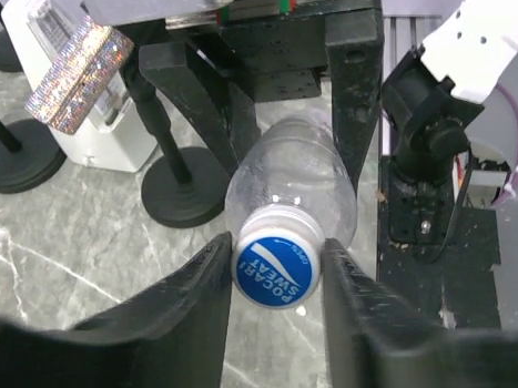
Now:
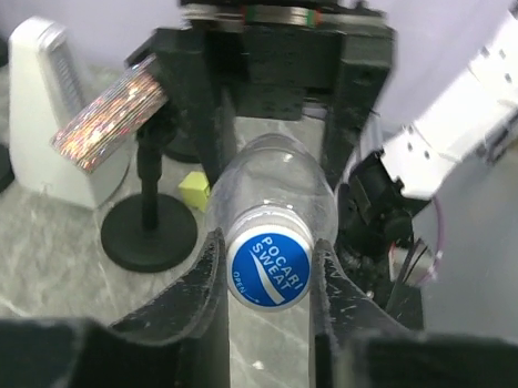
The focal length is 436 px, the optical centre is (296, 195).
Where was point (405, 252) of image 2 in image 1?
[469, 170]
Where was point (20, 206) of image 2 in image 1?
[73, 180]
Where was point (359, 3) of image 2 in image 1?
moved
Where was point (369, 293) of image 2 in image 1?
[426, 222]
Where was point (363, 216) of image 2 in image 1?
[402, 133]
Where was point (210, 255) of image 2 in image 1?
on the gripper
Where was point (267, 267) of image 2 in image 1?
moved
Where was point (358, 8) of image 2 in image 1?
moved
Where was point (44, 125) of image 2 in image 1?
hidden
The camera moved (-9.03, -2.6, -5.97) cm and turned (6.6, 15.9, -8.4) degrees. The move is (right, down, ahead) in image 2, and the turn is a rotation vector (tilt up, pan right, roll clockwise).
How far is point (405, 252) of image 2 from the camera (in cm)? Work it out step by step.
Same point in image 1: (469, 170)
Lens distortion: small
Corrected for the turn = (469, 170) rotated by (-6.6, -15.9, 8.4) degrees = (338, 236)
Disparity in x = 338 - 405 = -67 px
Pixels from centre = 338 - 296 = 42 px
Depth = (focal length * move right - pixels from centre * move ahead) / disparity = (436 * (-9.03) - 42 * (-5.97)) / (-67) = (-3937.08 - (-250.74)) / (-67) = -3686.34 / (-67) = 55.0 cm
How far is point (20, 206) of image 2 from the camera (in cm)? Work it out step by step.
Same point in image 1: (73, 180)
Lens distortion: small
Corrected for the turn = (73, 180) rotated by (-6.6, -15.9, 8.4) degrees = (-107, 183)
Disparity in x = -107 - 20 = -127 px
Pixels from centre = -107 - 296 = -403 px
Depth = (focal length * move right - pixels from centre * move ahead) / disparity = (436 * (-9.03) - (-403) * (-5.97)) / (-127) = (-3937.08 - 2405.91) / (-127) = -6342.99 / (-127) = 49.9 cm
